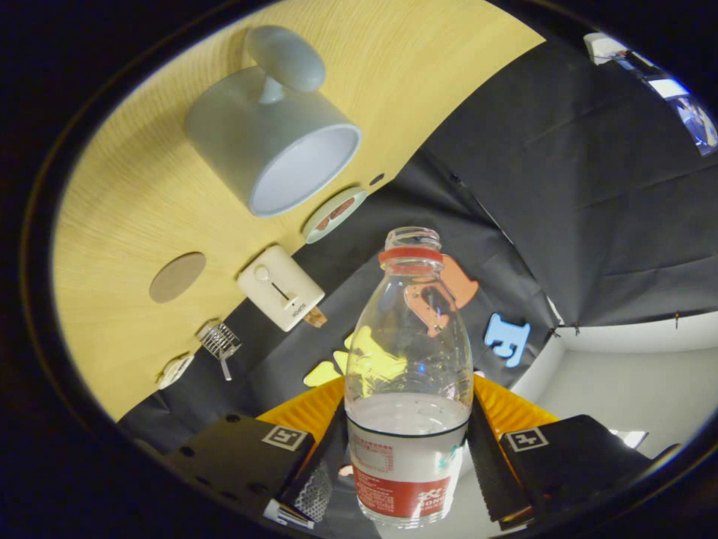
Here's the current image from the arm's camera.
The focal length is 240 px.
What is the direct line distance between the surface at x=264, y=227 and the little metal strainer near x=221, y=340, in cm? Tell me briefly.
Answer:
Just about 37.4 cm.
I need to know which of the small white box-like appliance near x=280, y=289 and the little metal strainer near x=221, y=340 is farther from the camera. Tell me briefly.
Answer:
The little metal strainer, I'd say.
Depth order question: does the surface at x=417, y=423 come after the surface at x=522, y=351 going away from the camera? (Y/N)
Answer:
N.
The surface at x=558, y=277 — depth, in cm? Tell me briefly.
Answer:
Around 94.0 cm.
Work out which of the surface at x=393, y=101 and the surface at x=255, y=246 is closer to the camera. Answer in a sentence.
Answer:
The surface at x=393, y=101 is nearer the lens.
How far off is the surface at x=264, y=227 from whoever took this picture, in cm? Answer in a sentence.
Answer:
That's 39.1 cm.
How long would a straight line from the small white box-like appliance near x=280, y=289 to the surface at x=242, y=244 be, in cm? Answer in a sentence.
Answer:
I'd say 12.9 cm.
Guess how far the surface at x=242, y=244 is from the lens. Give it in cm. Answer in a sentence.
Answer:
The camera is 37.4 cm from the surface at x=242, y=244.
